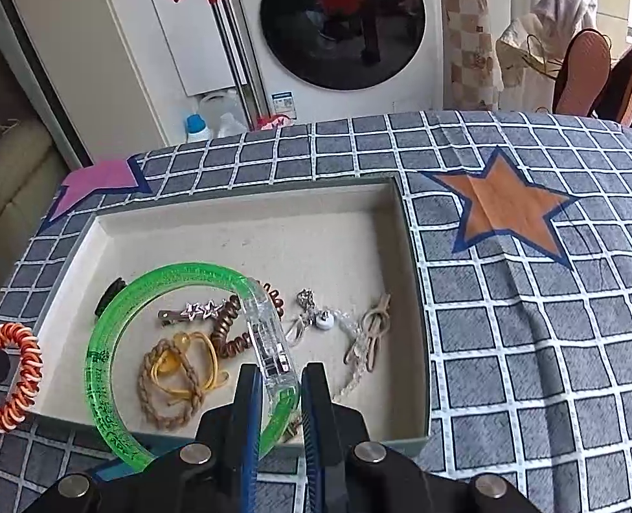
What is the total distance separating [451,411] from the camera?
21.7cm

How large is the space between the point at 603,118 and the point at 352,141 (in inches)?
26.52

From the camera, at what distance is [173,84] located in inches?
44.57

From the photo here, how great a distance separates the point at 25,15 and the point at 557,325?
1.20 m

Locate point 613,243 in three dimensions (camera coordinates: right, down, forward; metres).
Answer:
(0.263, -0.015, 0.278)

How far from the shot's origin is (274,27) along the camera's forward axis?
1.05 m

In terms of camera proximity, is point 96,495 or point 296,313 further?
point 296,313

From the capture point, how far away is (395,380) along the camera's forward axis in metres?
0.23

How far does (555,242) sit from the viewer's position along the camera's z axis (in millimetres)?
292

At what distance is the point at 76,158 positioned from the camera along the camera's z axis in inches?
40.55

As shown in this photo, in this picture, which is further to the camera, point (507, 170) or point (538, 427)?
point (507, 170)

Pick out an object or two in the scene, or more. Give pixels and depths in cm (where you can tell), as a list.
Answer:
- tray (409,288)
- checked tablecloth (581,353): 22.4 cm
- green translucent bangle (134,353)
- braided yellow band (176,379)

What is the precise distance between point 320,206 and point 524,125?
10.77 inches

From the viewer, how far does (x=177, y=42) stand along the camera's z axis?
1.09 m

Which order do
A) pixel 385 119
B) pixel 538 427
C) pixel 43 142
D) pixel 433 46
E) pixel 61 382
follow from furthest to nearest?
pixel 433 46 → pixel 43 142 → pixel 385 119 → pixel 61 382 → pixel 538 427

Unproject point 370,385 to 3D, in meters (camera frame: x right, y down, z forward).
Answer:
(0.034, 0.079, 0.235)

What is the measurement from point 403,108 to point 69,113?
1049 mm

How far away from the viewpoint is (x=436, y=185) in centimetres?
35.1
